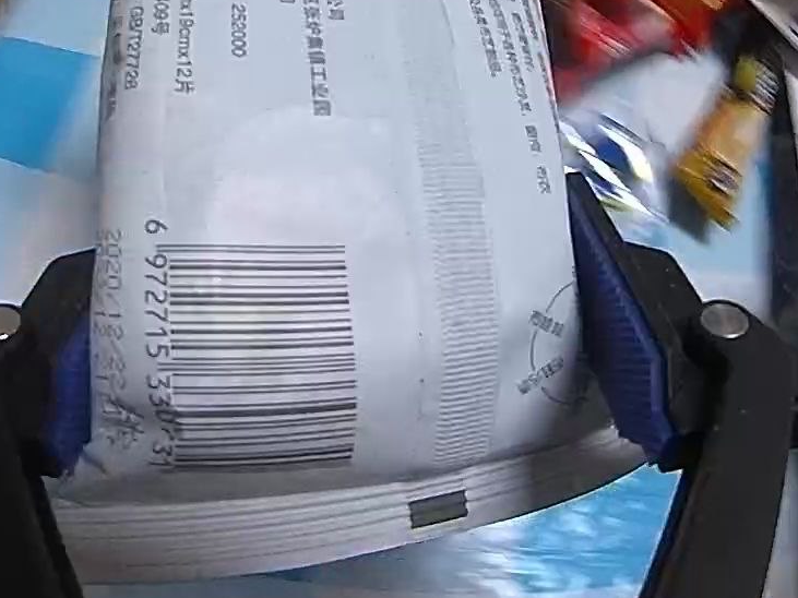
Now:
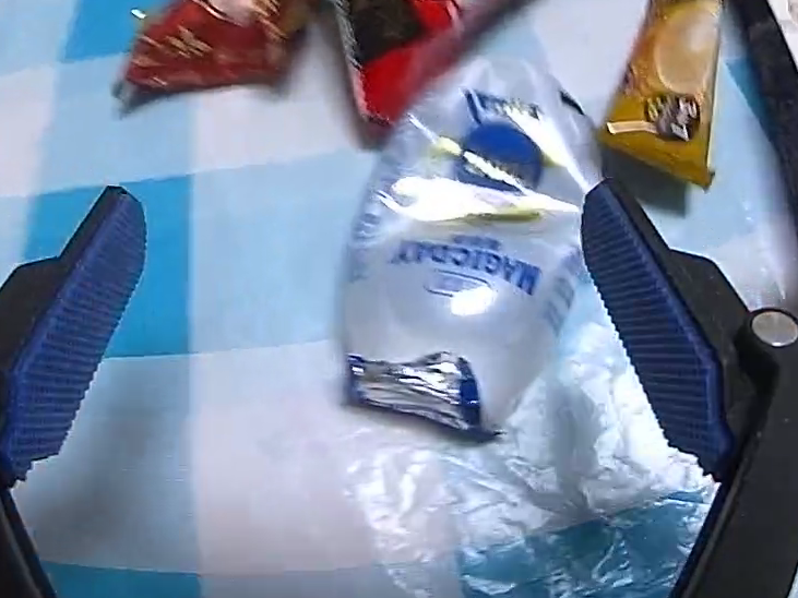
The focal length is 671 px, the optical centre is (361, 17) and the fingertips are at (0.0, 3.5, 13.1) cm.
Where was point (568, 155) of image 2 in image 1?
[650, 175]
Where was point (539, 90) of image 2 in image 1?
[637, 126]
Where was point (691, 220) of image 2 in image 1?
[708, 249]
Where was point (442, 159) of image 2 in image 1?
[575, 151]
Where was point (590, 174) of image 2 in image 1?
[660, 192]
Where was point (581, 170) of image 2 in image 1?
[656, 188]
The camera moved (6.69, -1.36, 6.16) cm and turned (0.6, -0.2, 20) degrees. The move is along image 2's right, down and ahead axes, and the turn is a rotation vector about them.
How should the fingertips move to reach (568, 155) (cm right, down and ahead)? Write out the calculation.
Match in image 1: (650, 175)
Lens distortion: too large to triangulate
Depth by eye ≈ 15.9 cm
Right of the camera ≈ 5.2 cm
Down from the camera ≈ 3.4 cm
From the fingertips = (right, down, depth) − fingertips = (5.2, 3.4, 15.9) − (0.0, 3.5, 13.1) = (5.2, -0.1, 2.8) cm
Between the fingers? no
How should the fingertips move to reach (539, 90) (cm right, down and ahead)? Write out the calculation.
Match in image 1: (637, 126)
Lens distortion: too large to triangulate
Depth by eye ≈ 16.8 cm
Right of the camera ≈ 4.6 cm
Down from the camera ≈ 1.9 cm
From the fingertips = (right, down, depth) − fingertips = (4.6, 1.9, 16.8) − (0.0, 3.5, 13.1) = (4.6, -1.6, 3.7) cm
Between the fingers? no
